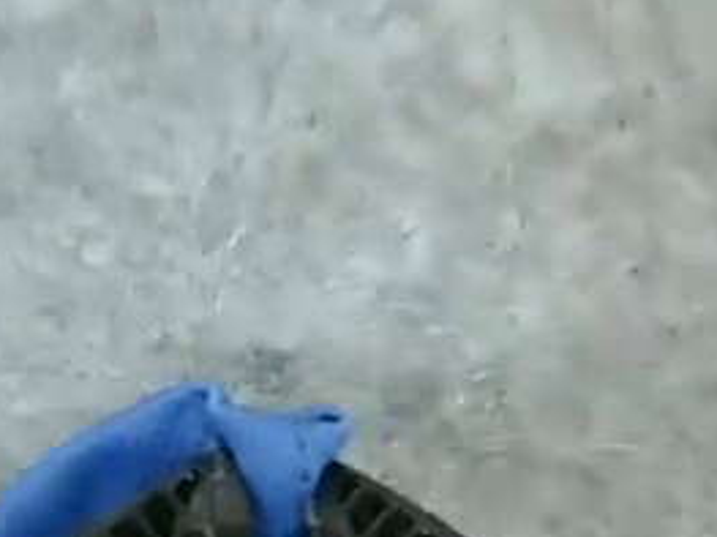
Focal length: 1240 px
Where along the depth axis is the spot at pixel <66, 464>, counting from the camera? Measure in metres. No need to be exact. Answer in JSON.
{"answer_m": 0.12}
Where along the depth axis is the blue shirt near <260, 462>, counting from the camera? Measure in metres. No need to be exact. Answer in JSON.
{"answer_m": 0.12}
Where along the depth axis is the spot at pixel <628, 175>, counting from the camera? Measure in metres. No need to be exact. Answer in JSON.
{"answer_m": 0.13}
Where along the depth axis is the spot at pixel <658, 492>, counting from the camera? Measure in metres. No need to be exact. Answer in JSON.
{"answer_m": 0.14}
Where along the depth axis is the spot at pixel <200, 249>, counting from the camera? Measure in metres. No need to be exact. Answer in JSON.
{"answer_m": 0.12}
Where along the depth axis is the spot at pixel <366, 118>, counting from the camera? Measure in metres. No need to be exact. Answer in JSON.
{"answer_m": 0.13}
